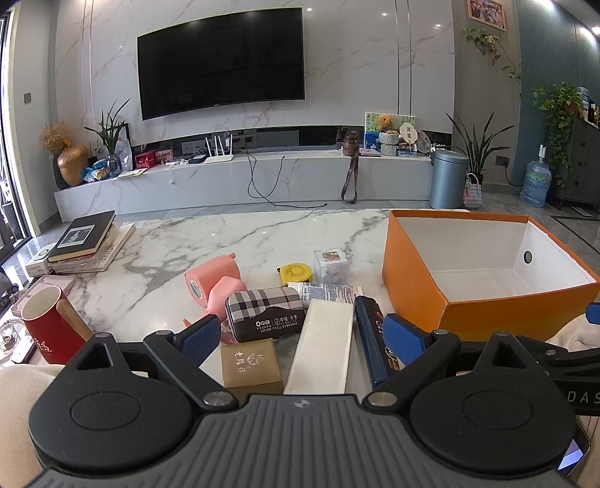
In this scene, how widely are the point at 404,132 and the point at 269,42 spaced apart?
1164 millimetres

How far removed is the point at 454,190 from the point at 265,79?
58.42 inches

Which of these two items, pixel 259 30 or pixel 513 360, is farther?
pixel 259 30

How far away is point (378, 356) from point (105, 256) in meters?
0.597

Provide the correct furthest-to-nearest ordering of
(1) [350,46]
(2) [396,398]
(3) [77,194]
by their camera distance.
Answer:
1. (3) [77,194]
2. (1) [350,46]
3. (2) [396,398]

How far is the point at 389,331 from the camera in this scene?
0.128 m

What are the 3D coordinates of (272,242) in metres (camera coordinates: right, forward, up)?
(-0.060, 0.583, 0.018)

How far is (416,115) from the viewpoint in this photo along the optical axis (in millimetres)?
1847

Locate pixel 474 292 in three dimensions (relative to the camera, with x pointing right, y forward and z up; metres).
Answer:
(0.293, 0.404, -0.071)

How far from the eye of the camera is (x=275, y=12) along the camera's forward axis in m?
1.380

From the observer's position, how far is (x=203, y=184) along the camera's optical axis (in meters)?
1.845

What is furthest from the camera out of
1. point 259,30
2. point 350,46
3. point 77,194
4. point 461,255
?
point 77,194

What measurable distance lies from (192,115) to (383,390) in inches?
87.18

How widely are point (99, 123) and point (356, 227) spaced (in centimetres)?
240.3

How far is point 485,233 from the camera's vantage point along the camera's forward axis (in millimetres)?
415

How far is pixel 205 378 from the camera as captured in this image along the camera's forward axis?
2.72 inches

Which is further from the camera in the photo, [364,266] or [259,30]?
[259,30]

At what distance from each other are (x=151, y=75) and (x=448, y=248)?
2.187 m

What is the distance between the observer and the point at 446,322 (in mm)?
233

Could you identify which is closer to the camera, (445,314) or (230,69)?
(445,314)

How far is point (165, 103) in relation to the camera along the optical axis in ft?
5.524

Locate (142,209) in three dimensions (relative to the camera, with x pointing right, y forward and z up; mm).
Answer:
(-1238, 1921, 321)

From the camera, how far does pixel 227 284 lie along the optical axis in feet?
1.259
